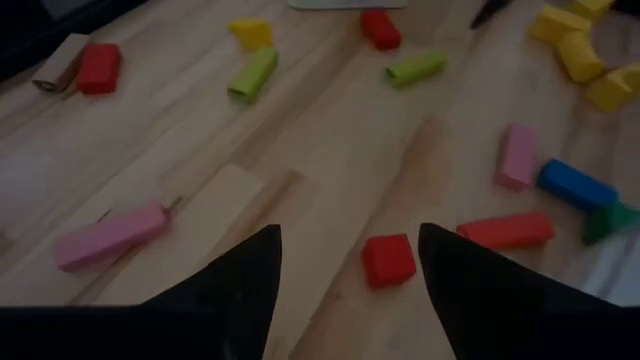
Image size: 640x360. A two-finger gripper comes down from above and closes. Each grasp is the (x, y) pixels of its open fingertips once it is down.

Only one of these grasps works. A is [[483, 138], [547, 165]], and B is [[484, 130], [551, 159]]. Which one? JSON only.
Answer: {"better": "B", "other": "blocked"}

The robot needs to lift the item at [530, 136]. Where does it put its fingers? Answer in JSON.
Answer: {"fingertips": [[480, 136], [552, 159]]}

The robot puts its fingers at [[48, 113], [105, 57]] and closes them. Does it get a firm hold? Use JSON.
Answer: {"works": false, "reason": "finger_hits_object"}

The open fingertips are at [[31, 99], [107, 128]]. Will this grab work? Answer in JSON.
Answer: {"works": false, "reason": "misses"}

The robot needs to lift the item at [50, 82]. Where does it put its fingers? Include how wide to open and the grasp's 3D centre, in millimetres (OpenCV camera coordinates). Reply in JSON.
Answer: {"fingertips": [[86, 100], [128, 50]], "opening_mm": 81, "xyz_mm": [-227, -116, 341]}

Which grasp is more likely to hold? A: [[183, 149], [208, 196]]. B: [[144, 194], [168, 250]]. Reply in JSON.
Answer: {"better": "B", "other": "misses"}

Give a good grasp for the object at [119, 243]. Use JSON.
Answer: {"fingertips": [[112, 212], [123, 263]]}

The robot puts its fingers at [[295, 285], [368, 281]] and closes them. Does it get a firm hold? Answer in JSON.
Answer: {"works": false, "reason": "finger_hits_object"}

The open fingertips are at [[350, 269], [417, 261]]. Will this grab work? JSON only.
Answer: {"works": true}

